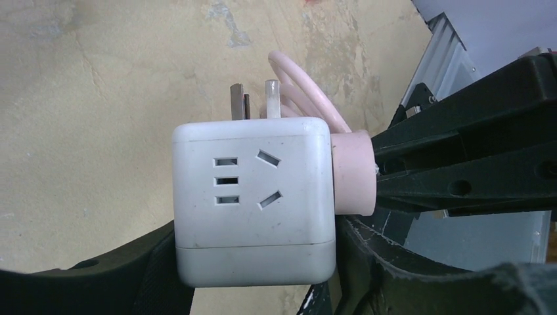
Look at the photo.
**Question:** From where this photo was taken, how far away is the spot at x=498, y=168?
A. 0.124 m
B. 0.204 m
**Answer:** A

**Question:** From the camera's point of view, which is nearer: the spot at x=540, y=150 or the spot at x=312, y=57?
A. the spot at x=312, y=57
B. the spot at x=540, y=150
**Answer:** B

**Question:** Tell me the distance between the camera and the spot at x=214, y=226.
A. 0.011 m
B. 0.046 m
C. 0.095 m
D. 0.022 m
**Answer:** C

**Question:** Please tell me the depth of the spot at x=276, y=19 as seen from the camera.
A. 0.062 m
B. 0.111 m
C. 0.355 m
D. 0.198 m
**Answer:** C

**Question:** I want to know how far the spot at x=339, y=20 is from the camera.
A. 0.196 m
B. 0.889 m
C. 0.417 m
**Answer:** C

